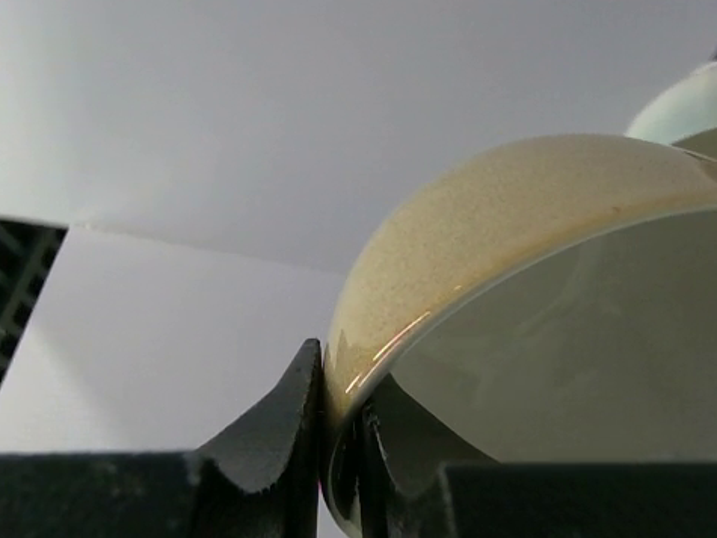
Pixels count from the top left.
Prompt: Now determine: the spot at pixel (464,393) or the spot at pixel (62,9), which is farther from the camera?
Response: the spot at pixel (62,9)

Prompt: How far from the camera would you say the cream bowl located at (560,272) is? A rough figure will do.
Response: 16 cm

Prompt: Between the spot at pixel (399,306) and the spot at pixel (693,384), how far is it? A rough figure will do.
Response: 9 cm

